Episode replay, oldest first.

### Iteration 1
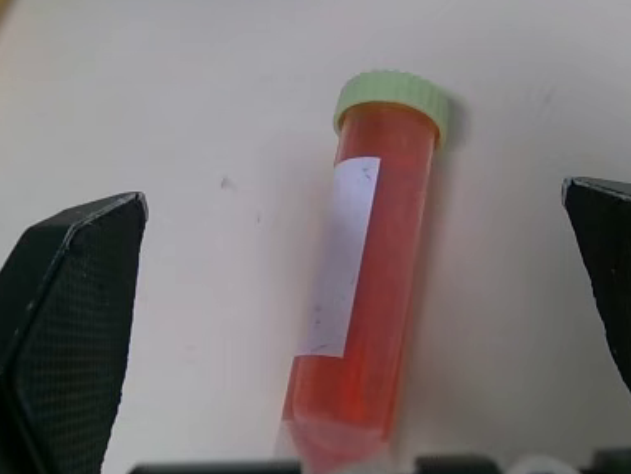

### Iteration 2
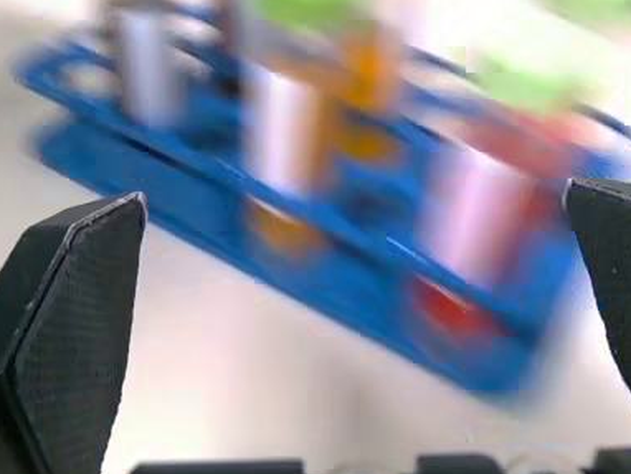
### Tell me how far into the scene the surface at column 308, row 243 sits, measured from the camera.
23.5 cm

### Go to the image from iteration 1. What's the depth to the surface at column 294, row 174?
21.0 cm

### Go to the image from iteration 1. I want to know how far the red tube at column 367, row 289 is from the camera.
16.7 cm

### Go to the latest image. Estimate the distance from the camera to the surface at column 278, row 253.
23.9 cm

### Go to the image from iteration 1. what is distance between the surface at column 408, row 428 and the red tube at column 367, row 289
4.0 cm

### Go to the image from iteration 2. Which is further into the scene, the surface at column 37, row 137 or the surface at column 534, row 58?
The surface at column 37, row 137

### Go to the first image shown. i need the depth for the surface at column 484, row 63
21.7 cm

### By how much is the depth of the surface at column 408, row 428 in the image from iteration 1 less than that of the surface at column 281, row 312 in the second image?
6.8 cm

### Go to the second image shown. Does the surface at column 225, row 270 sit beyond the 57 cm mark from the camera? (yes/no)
No

